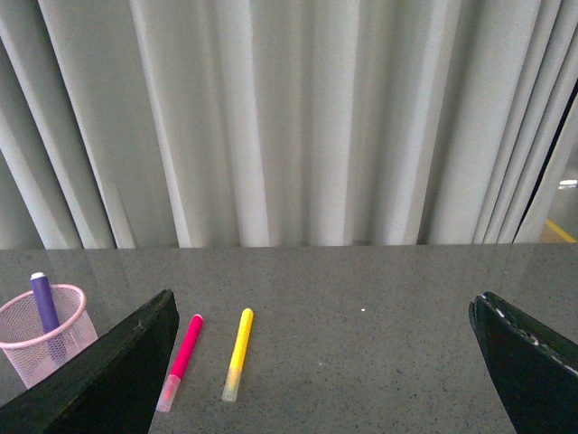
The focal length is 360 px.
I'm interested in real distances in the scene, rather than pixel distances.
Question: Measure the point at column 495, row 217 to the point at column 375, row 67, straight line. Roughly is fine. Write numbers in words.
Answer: Thirty-three centimetres.

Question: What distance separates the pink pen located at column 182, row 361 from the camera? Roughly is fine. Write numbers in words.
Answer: Forty-two centimetres.

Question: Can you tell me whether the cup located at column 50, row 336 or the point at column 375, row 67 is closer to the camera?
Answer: The cup located at column 50, row 336.

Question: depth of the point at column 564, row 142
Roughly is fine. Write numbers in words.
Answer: Fifty-four centimetres.

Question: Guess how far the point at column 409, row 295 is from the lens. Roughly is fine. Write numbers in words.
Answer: Fifty-three centimetres.

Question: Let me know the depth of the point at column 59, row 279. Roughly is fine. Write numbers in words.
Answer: Fifty-nine centimetres.

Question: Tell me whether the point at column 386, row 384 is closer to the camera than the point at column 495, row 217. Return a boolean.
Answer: True

